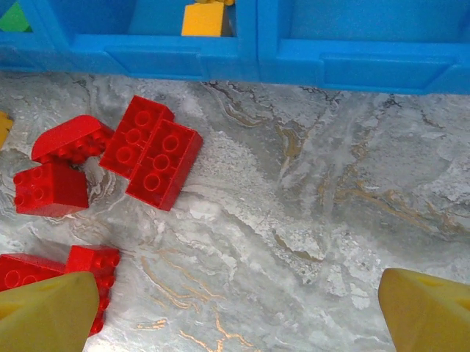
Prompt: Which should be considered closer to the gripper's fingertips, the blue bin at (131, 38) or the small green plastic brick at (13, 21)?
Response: the blue bin

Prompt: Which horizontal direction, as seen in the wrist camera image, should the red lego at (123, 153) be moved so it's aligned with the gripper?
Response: right

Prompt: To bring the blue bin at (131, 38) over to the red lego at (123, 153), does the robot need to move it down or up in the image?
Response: down

